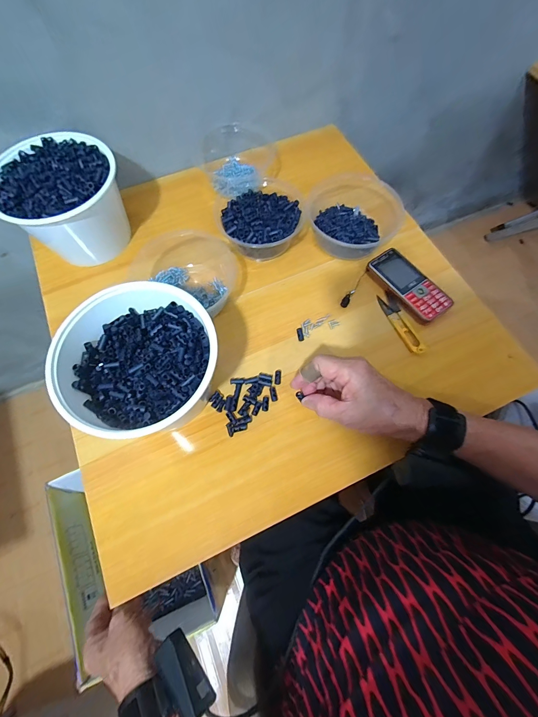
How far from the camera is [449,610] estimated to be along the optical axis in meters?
0.253

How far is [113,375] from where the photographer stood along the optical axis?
364 mm

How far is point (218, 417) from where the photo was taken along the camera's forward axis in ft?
1.329

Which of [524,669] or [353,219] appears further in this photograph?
[353,219]

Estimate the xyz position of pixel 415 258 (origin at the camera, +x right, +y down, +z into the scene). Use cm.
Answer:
(22.4, -15.3, 48.1)

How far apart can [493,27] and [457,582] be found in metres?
1.042

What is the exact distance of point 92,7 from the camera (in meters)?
0.393

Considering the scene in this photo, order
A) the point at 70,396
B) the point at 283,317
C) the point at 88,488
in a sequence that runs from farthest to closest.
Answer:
the point at 283,317 > the point at 88,488 > the point at 70,396

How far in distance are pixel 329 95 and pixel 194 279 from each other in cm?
44.2

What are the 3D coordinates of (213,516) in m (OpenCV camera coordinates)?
(-0.062, 0.179, 0.355)

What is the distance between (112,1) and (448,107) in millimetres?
776

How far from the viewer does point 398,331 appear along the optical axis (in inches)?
17.80

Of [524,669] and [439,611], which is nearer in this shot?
[524,669]

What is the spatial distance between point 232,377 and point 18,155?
429mm

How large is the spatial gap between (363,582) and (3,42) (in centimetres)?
73.1

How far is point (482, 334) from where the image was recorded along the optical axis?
0.445 meters

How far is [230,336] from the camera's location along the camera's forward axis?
448 millimetres

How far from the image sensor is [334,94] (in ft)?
1.919

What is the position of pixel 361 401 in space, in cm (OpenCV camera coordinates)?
(9.6, 4.5, 32.8)

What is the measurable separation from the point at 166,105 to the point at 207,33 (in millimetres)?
112

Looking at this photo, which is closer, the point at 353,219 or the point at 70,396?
the point at 70,396

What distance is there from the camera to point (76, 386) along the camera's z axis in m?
0.333

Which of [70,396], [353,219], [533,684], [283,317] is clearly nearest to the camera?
[533,684]
